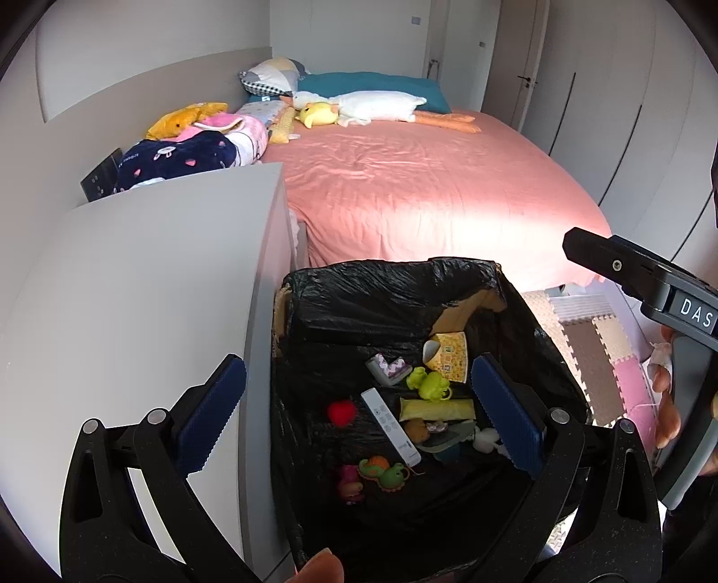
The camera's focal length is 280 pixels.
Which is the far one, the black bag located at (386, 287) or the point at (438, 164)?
the point at (438, 164)

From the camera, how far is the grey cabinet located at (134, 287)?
215 mm

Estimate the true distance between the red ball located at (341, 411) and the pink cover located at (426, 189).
765 mm

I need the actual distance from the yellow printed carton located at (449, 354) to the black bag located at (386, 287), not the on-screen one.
209 mm

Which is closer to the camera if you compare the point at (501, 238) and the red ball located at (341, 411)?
the red ball located at (341, 411)

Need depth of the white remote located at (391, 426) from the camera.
398 mm

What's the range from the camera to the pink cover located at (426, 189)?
892 mm

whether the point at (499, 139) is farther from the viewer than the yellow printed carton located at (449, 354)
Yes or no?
yes

